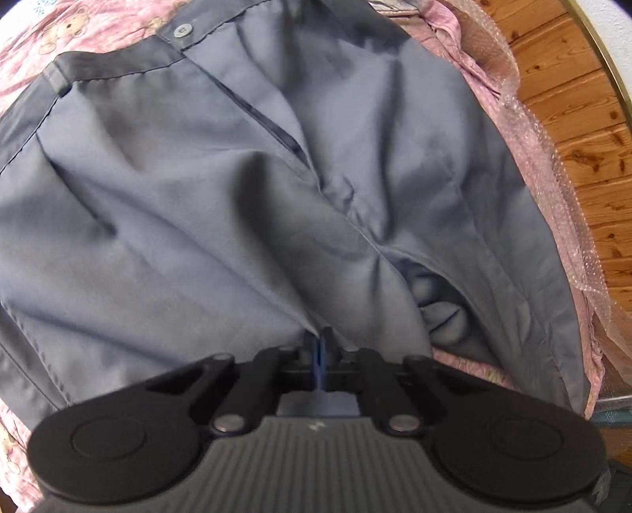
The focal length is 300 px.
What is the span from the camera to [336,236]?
17.4 centimetres

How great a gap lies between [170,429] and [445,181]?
231mm

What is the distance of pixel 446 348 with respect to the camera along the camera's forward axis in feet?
0.800

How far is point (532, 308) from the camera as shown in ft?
0.943

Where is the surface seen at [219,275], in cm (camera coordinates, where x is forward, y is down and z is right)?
(15.4, 0.4, -5.4)

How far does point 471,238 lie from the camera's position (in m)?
0.230

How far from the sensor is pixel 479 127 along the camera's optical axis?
22.6cm

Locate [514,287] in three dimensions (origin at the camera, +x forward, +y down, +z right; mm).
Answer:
(267, 21, 212)

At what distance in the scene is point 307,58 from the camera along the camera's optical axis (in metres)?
0.182

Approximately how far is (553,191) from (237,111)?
0.488m

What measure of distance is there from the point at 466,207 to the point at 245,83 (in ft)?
0.642

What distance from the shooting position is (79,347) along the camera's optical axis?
5.12 inches

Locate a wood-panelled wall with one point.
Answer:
(584, 157)

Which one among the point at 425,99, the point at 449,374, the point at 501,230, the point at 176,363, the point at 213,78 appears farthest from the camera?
the point at 501,230

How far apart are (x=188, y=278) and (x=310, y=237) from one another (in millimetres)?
75

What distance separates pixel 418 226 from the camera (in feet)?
0.673

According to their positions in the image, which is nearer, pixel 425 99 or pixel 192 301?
pixel 192 301

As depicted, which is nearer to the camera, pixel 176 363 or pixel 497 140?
pixel 176 363
